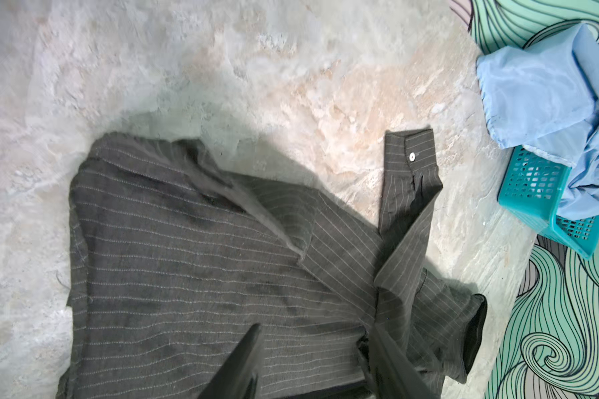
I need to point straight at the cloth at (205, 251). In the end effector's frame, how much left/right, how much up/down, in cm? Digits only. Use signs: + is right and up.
(-10.9, -5.3)
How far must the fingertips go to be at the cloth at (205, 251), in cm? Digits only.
17.5
